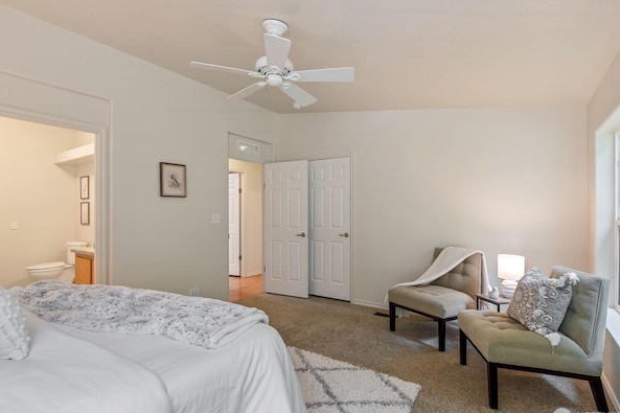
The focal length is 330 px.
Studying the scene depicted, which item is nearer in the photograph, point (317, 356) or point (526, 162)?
point (317, 356)

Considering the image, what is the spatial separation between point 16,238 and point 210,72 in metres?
3.26

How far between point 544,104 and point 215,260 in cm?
397

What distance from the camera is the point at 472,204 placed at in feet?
12.6

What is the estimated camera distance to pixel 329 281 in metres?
4.63

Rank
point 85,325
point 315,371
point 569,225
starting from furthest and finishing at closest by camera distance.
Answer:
1. point 569,225
2. point 315,371
3. point 85,325

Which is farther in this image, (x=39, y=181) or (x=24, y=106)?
(x=39, y=181)

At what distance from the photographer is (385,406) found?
205 centimetres

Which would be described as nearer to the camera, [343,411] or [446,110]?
[343,411]

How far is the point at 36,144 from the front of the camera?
4.37m

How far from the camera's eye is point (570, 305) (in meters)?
2.16

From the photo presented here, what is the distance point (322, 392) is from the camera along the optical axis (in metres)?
2.18

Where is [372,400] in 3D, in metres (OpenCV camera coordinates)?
(0.40, 1.23, 2.10)

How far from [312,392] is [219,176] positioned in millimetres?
2663

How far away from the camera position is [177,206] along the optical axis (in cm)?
354

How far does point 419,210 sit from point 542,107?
1671mm

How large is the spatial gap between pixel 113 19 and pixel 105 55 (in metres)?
0.56

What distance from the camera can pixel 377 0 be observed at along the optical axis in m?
2.01

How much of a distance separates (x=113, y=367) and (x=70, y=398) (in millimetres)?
150

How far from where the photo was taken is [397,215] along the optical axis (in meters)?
4.21

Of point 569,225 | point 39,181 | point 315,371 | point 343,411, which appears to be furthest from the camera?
point 39,181

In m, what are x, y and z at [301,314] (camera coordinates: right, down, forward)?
(-0.10, 1.27, 3.92)

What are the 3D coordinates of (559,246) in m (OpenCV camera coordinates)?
(2.64, 0.42, 3.49)
